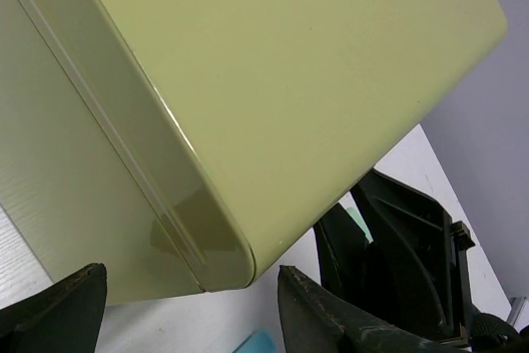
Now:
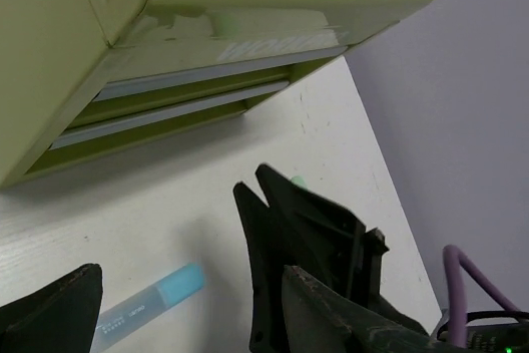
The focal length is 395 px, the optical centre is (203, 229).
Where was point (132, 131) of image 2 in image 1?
hidden
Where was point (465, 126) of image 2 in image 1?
[527, 114]
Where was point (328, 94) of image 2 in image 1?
hidden
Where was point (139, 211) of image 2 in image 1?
hidden
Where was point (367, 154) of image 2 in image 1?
[417, 156]
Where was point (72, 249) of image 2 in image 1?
[150, 345]
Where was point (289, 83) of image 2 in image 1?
hidden
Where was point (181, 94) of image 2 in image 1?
hidden
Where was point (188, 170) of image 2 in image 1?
hidden
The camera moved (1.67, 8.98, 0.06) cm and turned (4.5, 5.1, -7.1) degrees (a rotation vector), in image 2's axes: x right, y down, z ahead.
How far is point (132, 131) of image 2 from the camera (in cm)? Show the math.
In image 1: hidden, so can't triangulate
Estimated depth ≈ 31.6 cm
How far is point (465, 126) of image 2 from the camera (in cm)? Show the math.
In image 1: (527, 114)
Lens distortion: small
Corrected for the turn = (527, 114) rotated by (-4.5, -5.1, 7.1) degrees = (477, 188)
Shift in y = 188 - 126 = 62 px
Pixels from centre = 188 - 229 = -41 px
Depth = (focal length × move down - pixels from centre × move ahead) / shift = (395 × 8.98 - (-41) × 0.06) / 62 = (3547.1 - (-2.46)) / 62 = 3549.56 / 62 = 57.3 cm
